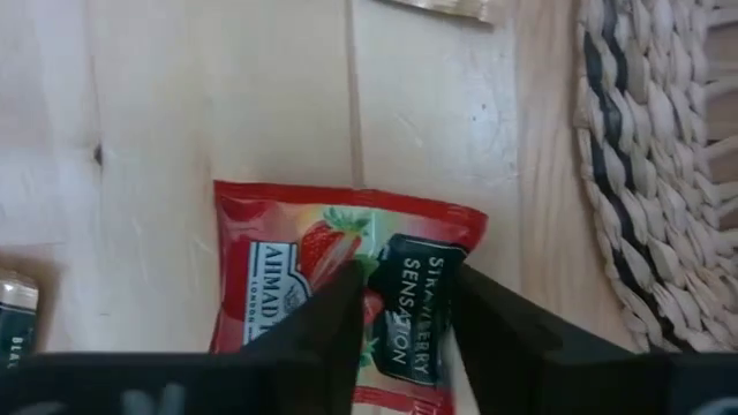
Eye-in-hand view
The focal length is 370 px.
What depth does the camera see the point at (461, 50) at, in centimetres? Answer: 9.6
Estimate the distance that separates the point at (358, 210) and the point at (340, 152). (in centimetres) Answer: 1.7
Quick one: depth of the point at (340, 152), in centimetres? Answer: 10.1
what's the real distance the point at (461, 50) to the point at (593, 106)
(in centimetres) Answer: 3.7
Where along the depth axis is the point at (397, 317), counting from the camera, in centimetres? Answer: 10.0
Measure the point at (397, 317) to the point at (144, 151), straight line. (in centimetres) Answer: 8.2
